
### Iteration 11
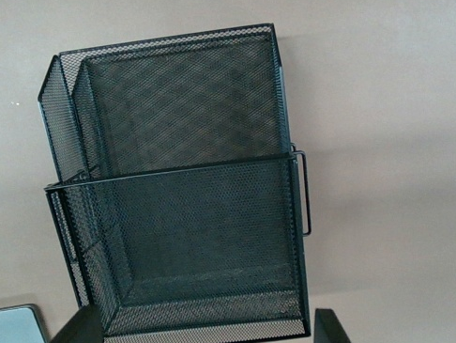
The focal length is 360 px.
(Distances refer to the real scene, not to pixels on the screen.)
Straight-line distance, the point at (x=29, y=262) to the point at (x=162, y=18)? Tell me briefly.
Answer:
Close to 0.404 metres.
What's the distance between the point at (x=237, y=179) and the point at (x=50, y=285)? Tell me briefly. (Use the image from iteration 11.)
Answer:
About 0.333 metres.
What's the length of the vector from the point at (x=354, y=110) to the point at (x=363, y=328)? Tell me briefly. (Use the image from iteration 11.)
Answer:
Around 0.337 metres.

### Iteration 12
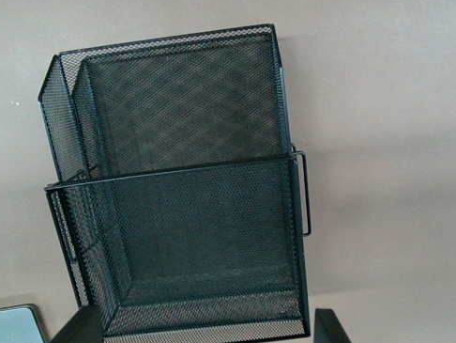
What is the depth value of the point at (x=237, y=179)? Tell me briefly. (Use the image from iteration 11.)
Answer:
Its depth is about 0.504 metres.

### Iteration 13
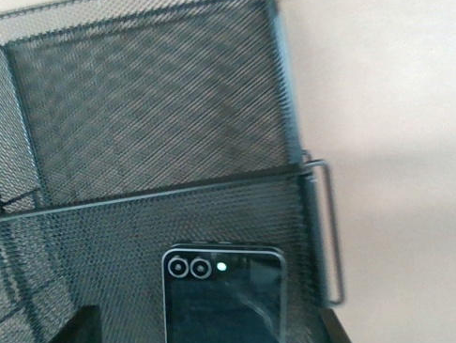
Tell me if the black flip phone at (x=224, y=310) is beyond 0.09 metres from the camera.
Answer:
yep

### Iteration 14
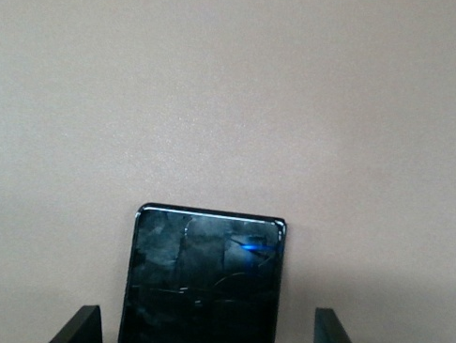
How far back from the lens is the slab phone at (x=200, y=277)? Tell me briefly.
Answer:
It's about 0.166 metres away.
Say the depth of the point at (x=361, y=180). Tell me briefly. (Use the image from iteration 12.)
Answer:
Roughly 0.502 metres from the viewpoint.

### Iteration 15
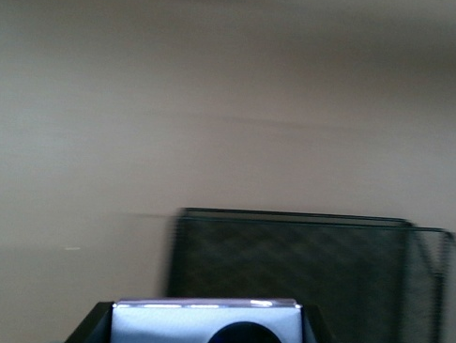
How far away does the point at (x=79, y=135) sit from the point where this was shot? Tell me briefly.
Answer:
I'd estimate 0.361 metres.
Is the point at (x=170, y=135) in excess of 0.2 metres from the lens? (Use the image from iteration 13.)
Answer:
yep
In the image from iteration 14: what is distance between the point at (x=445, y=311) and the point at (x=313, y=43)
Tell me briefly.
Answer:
approx 0.148 metres
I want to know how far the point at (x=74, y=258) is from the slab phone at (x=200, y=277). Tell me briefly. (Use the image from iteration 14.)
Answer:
Somewhere around 0.068 metres.
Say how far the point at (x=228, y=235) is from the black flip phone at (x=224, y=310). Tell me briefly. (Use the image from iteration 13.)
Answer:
Around 0.044 metres, point to point.
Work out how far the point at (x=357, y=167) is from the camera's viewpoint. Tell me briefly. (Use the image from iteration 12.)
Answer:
0.498 metres from the camera.
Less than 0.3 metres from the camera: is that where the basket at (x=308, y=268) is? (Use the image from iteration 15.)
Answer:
nope
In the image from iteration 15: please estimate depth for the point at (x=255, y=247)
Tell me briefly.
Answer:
Looks like 0.372 metres.
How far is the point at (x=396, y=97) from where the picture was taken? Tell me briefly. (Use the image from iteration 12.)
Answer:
Estimated at 0.476 metres.
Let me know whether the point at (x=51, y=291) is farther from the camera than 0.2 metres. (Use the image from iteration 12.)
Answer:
yep
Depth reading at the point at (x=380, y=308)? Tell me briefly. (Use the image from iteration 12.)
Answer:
Depth: 0.545 metres.
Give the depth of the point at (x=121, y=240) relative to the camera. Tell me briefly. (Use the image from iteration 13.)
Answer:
Around 0.225 metres.
